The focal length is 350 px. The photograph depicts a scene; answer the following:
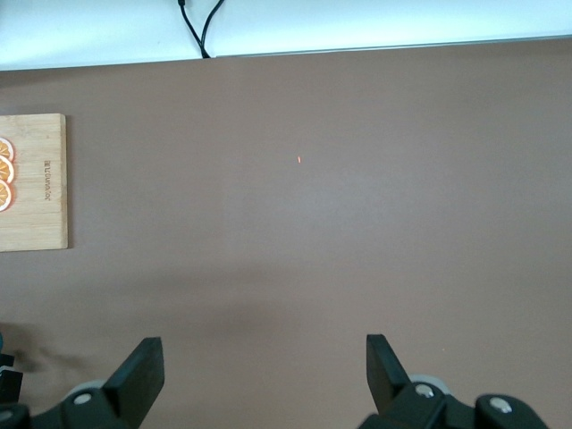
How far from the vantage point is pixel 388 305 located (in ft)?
1.960

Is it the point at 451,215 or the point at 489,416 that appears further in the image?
the point at 451,215

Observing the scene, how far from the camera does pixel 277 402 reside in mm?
594

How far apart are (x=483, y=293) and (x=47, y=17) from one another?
0.912 meters

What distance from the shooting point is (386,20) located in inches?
24.02

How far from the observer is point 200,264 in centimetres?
60.2

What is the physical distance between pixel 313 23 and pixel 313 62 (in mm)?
69

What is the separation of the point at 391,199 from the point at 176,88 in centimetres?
42.8

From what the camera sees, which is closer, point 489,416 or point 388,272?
point 489,416

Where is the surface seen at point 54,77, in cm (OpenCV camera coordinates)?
(-41.9, -24.9, 61.5)

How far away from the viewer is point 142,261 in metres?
0.603

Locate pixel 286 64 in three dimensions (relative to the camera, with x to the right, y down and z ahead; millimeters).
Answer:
(-3, -268, 612)

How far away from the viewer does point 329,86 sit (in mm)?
610

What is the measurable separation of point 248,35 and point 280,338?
537 millimetres

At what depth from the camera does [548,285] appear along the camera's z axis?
0.596 meters

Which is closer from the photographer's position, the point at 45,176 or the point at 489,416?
the point at 489,416

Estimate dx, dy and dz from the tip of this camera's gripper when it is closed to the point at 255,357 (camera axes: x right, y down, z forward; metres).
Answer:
(-0.046, 0.186, 0.433)

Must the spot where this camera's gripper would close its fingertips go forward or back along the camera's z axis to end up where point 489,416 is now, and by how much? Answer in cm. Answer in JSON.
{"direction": "back", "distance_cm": 7.2}

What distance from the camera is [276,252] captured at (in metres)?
0.602

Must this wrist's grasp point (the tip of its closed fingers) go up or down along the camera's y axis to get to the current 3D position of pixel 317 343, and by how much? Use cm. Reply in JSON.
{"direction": "down", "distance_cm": 16.1}

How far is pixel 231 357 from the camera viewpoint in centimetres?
59.7

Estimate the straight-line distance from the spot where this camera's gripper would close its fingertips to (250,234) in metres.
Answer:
0.444

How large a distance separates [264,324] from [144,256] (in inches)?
9.55

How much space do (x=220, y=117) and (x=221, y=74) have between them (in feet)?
0.254

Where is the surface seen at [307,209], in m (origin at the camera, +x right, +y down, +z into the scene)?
(0.034, -0.011, 0.604)
